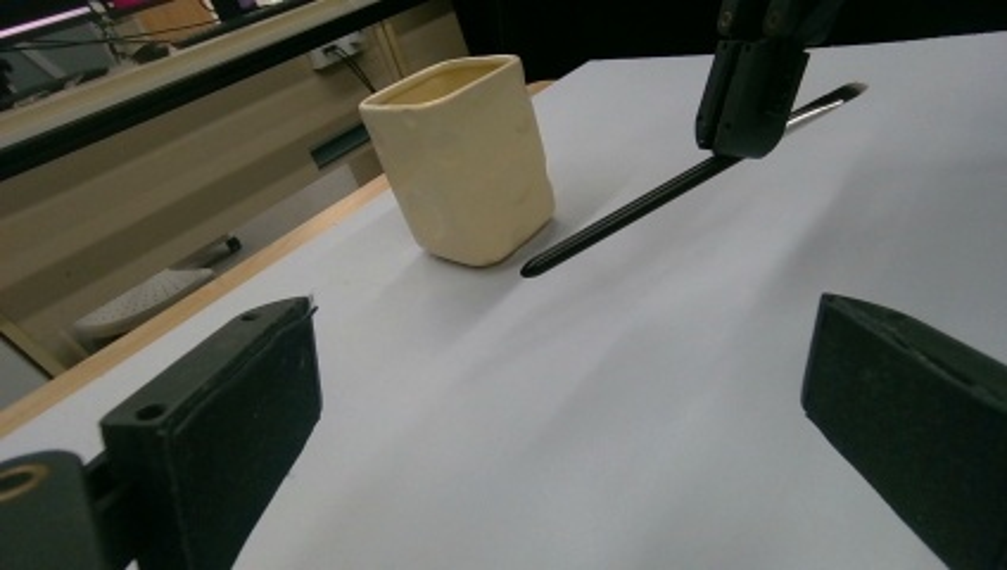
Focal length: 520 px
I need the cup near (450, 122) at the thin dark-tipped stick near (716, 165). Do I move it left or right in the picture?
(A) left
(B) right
B

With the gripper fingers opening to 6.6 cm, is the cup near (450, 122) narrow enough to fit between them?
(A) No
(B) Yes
A

